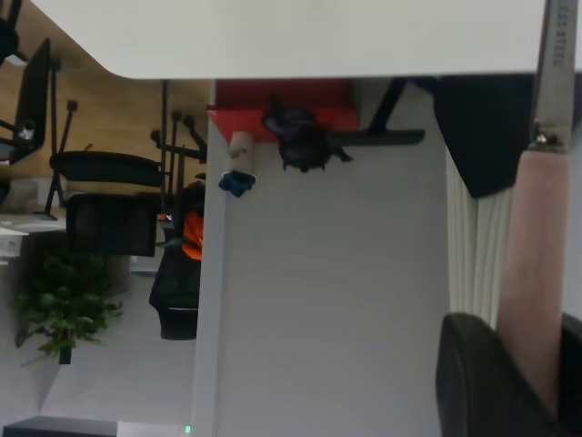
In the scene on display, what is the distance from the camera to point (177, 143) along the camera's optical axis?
3.619 meters

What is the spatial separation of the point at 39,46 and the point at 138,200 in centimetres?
111.5

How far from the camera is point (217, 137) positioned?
1.668 meters

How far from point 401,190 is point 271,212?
37.5 centimetres

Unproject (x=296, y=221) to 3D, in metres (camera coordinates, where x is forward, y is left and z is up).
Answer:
(1.595, 0.001, 0.011)

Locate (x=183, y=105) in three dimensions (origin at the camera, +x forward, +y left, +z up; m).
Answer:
(3.129, 0.638, 0.674)

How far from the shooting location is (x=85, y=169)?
9.462ft

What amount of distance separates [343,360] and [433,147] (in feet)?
2.082

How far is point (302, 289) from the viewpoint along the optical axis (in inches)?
61.88

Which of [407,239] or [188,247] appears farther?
[188,247]

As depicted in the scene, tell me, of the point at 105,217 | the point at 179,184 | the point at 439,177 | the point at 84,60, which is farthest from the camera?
the point at 179,184

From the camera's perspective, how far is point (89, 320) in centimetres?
568.9

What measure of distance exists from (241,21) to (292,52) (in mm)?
79

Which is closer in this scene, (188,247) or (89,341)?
(188,247)

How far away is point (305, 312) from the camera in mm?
1563

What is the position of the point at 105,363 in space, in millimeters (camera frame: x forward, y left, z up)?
(5638, 1919, -1390)

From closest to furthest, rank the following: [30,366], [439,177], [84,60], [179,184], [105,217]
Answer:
[439,177]
[84,60]
[105,217]
[179,184]
[30,366]

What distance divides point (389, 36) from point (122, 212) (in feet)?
9.772

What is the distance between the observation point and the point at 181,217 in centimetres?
356.6

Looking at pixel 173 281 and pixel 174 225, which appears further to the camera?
pixel 173 281

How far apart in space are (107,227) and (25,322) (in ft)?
8.540

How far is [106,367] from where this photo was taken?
5.630m

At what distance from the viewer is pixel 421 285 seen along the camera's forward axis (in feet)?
4.970
